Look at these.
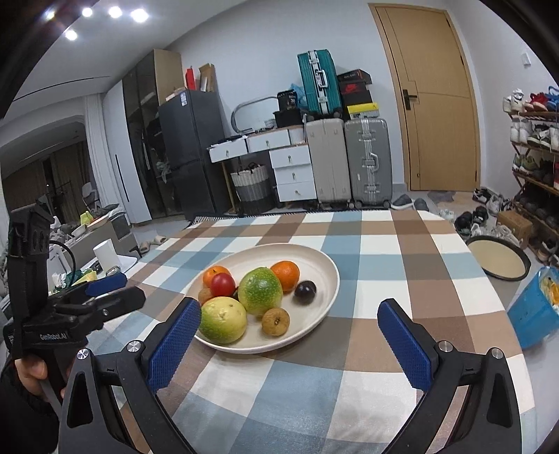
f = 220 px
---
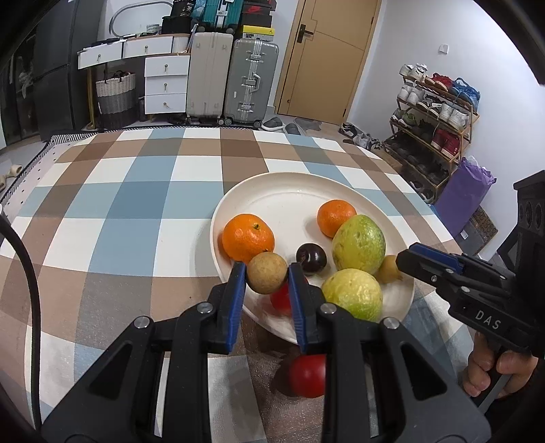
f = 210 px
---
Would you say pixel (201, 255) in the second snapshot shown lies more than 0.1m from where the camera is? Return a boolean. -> true
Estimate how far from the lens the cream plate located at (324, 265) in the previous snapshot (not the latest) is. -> Close to 0.3m.
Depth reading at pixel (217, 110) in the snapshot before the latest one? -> It's about 2.2m away.
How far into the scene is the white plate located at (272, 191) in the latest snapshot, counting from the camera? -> I'd say 0.3m.
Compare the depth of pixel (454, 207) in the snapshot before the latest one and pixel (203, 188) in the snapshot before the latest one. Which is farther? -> It's pixel (203, 188) in the snapshot before the latest one.
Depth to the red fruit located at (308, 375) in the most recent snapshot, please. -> Around 0.1m.
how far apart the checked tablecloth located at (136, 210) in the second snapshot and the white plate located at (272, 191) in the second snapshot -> 0.2m or so.
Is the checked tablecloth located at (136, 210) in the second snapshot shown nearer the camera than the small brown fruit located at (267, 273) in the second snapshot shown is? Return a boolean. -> false
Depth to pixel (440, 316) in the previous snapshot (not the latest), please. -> Its depth is about 0.2m.
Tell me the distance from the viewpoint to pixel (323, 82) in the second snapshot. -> Depth: 2.2m.
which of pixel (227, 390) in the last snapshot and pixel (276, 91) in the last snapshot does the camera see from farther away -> Pixel (276, 91) in the last snapshot is the farther one.
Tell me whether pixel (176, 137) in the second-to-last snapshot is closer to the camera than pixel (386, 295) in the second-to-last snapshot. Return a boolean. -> false
